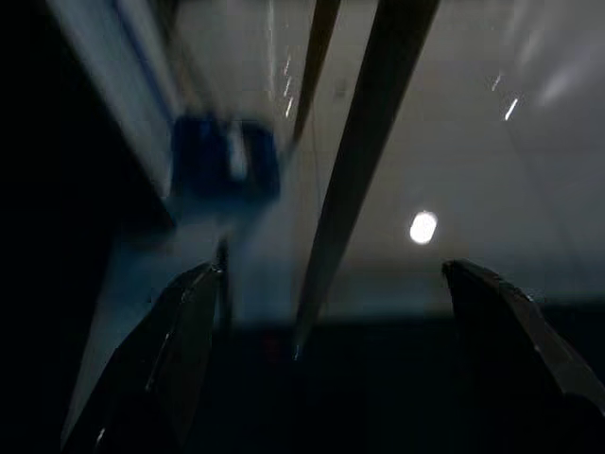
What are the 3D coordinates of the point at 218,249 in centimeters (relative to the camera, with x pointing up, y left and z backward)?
(-6.0, 21.0, -93.4)

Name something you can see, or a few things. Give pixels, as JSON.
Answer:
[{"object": "table leg", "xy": [363, 142]}]

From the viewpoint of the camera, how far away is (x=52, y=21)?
547mm

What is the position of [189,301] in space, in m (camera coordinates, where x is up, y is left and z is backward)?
(-0.017, 0.026, -0.086)

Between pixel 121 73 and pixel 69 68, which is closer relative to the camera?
pixel 69 68

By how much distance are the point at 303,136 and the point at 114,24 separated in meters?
0.557

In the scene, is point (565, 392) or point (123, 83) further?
point (123, 83)

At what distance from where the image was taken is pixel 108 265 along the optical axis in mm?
911

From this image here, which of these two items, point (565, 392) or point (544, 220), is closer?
point (565, 392)

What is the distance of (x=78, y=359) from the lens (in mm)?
794

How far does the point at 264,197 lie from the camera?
3.340 feet

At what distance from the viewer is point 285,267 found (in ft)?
2.984

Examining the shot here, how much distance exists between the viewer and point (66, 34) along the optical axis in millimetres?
573

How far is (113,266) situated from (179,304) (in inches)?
36.78

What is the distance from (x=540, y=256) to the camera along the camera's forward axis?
0.906m

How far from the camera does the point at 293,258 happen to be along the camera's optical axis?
922 millimetres

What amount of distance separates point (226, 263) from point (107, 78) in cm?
44.9

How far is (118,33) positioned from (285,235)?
538 mm
